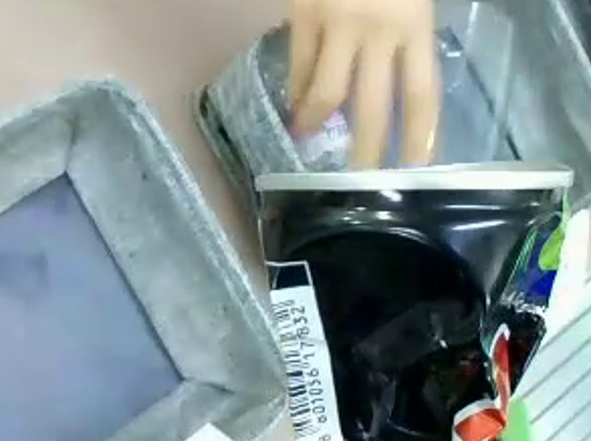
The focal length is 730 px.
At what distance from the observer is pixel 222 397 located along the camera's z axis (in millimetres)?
465

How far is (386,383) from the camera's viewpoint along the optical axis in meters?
0.11

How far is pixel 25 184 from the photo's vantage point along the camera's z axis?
0.45 m

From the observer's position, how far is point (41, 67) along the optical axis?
49.3 cm

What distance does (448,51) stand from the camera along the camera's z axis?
0.61 metres

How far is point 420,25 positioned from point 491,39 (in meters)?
0.26

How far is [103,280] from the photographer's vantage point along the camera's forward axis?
46.7cm

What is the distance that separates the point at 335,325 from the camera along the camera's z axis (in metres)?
0.11

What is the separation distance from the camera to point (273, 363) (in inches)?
16.69

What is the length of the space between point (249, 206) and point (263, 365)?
133 millimetres

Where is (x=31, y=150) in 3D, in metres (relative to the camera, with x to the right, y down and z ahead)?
(-0.156, -0.043, 0.412)

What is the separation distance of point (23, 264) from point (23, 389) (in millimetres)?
79

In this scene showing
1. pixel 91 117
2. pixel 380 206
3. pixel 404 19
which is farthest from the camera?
pixel 91 117

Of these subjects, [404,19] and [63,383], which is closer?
[404,19]

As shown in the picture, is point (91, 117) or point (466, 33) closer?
point (91, 117)

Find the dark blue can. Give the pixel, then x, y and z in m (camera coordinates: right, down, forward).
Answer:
(412, 421), at (0.018, 0.032, 0.111)

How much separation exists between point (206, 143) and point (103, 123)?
0.11 metres

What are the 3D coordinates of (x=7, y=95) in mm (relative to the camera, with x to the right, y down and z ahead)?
(-202, -88, 480)
